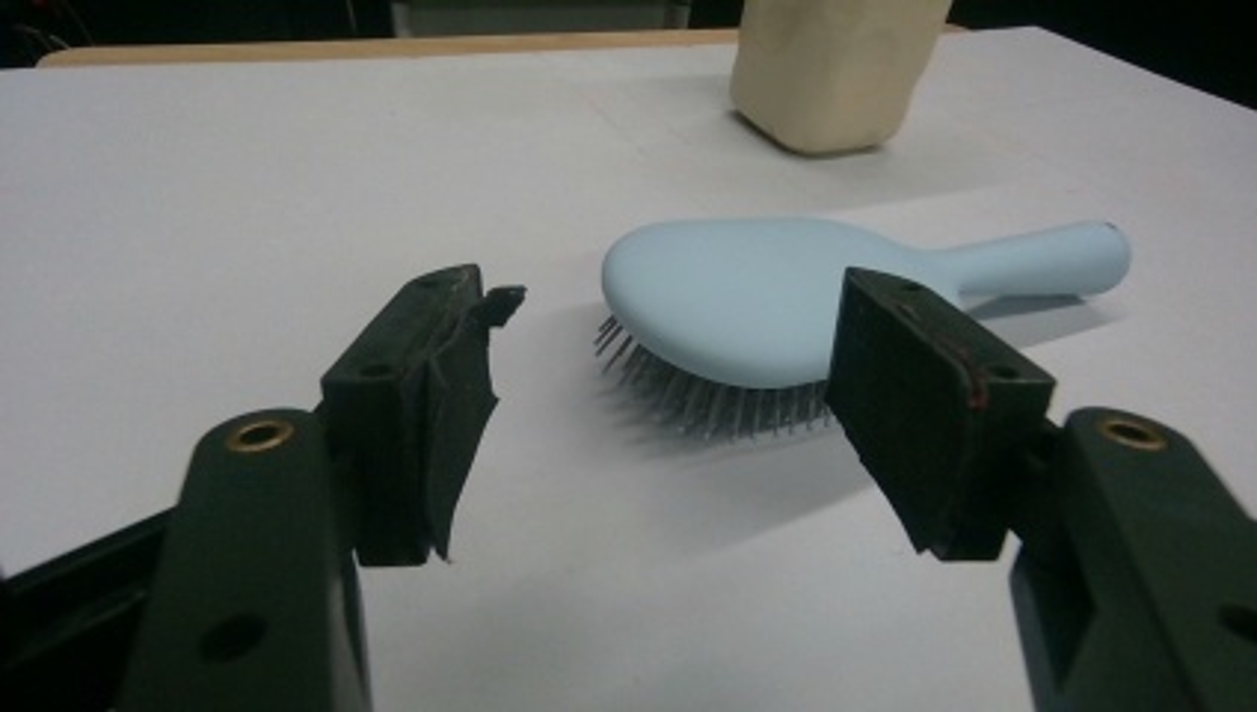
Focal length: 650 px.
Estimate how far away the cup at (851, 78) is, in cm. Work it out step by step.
Physical size ≈ 9.5 cm
Opposite edges: (733, 78), (917, 78)
Apparent size = 917 - 733 = 184 px
Depth = focal length * physical size / apparent size = 650 * 9.5 / 184 = 33.6 cm
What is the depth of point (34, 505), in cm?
15.3
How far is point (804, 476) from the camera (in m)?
0.186
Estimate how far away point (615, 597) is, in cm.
15.2
